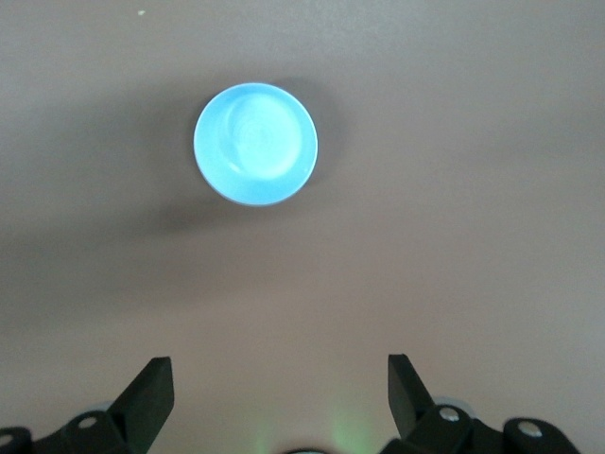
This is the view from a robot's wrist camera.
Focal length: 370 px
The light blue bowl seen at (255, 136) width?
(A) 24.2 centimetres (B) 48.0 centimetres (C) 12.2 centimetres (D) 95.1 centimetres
C
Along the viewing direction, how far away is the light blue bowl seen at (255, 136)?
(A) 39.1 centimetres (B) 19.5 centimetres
A
